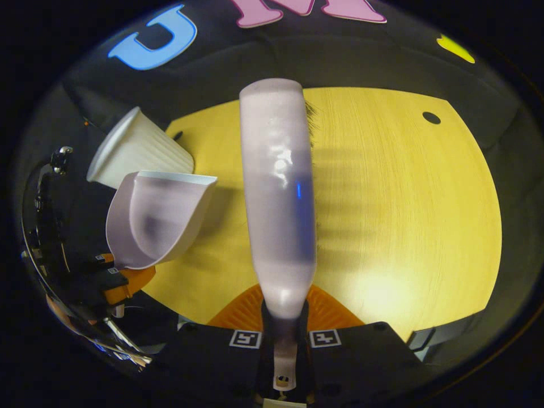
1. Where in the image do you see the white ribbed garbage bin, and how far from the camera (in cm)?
(140, 149), 27 cm
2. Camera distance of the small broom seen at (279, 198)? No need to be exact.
9 cm
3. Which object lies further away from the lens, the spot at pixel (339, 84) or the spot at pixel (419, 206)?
the spot at pixel (339, 84)
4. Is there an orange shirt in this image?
no
